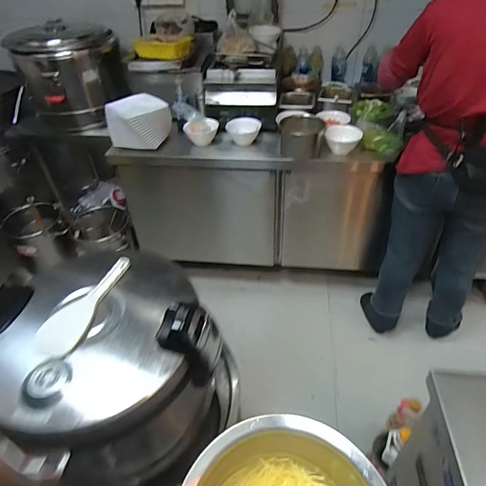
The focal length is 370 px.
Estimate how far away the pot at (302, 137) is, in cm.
151.6
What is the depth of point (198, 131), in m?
1.555
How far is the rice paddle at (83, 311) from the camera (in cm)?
76.0
